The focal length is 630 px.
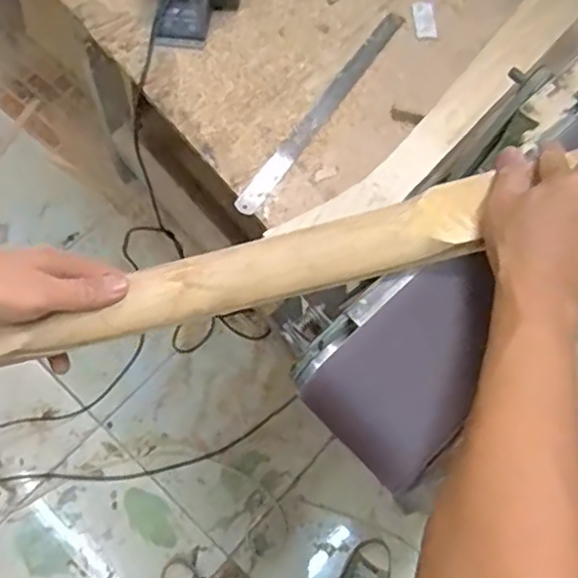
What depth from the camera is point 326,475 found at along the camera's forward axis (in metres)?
1.381

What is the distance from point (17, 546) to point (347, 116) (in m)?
1.102

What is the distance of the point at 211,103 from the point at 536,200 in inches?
22.58

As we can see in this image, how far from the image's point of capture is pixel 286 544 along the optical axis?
1340 millimetres

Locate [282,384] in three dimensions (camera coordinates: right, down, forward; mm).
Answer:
(-16, 213, 1406)

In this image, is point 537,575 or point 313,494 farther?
point 313,494

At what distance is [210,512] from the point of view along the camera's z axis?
136.1cm

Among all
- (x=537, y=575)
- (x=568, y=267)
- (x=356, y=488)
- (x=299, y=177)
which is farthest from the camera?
(x=356, y=488)

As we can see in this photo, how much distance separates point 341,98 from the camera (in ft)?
3.004

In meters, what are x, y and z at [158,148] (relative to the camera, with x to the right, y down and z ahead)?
(-0.379, -0.410, 1.808)

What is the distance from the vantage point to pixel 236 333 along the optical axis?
1510mm

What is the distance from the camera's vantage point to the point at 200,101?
0.908 metres

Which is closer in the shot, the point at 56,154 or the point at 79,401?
the point at 79,401

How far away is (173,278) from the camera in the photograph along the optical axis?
18.40 inches

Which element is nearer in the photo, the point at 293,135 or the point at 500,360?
the point at 500,360

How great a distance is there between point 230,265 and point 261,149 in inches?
17.39

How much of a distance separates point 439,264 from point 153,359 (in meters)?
1.079

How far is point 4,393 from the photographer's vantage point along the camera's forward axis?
1.445 metres

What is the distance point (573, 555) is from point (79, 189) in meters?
1.597

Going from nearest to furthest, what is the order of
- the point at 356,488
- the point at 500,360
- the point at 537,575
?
the point at 537,575 → the point at 500,360 → the point at 356,488

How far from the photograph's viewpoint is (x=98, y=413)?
142.3 cm

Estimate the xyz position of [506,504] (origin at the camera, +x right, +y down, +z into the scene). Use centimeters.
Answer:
(11.1, 11.0, 33.0)

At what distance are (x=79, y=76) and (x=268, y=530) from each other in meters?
1.415
